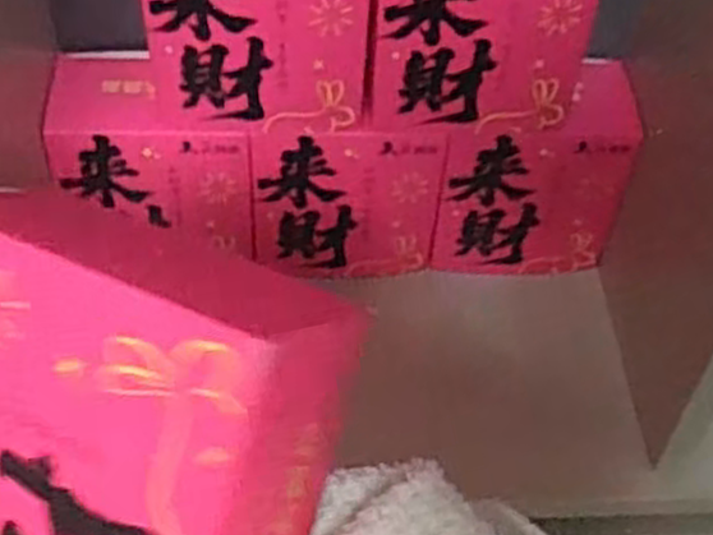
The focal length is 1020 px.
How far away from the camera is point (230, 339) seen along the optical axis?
22.0 cm

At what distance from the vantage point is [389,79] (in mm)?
498

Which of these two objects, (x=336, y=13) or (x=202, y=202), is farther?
(x=202, y=202)

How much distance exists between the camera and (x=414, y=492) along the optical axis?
0.266 metres

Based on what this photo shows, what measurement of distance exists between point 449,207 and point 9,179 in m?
0.234

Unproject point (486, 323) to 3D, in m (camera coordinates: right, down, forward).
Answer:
(0.075, 0.032, 0.590)

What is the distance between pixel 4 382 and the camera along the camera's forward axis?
245 millimetres

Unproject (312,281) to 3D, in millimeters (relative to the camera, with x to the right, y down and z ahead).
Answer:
(-26, 8, 600)

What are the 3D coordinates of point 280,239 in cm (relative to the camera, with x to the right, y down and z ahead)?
(-4.3, -1.6, 58.2)

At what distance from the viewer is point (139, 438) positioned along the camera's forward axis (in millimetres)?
227

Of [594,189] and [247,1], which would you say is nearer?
[247,1]

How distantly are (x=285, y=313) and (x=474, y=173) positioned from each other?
0.136m

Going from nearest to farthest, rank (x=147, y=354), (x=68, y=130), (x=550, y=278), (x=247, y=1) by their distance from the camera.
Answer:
(x=147, y=354)
(x=247, y=1)
(x=68, y=130)
(x=550, y=278)

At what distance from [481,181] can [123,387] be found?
0.357 metres

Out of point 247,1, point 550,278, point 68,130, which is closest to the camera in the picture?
point 247,1

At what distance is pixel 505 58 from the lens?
1.600 ft

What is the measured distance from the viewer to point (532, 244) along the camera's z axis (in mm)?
593

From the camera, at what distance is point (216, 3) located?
0.458 meters

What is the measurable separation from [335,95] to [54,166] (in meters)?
0.151

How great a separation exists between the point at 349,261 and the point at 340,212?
4.1cm

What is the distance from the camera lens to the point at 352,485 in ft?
0.951

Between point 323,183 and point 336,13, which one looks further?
point 323,183

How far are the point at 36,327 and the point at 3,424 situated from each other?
2.6 centimetres
